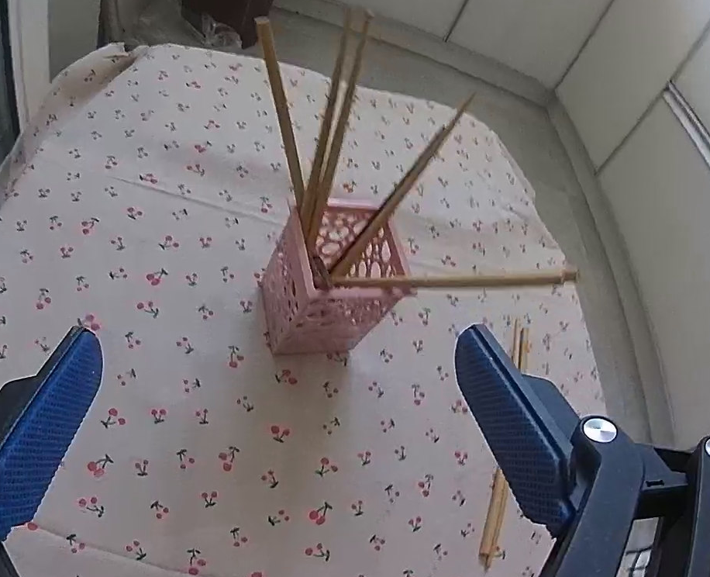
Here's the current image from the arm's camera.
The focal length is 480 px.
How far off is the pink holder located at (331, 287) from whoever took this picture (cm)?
28.9 cm
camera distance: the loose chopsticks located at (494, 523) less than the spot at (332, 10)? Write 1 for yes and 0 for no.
1
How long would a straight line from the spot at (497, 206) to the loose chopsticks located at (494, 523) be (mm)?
358 mm
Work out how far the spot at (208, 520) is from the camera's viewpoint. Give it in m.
0.281 m
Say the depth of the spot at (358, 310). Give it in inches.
12.7 in
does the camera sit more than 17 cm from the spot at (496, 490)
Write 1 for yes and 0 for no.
1
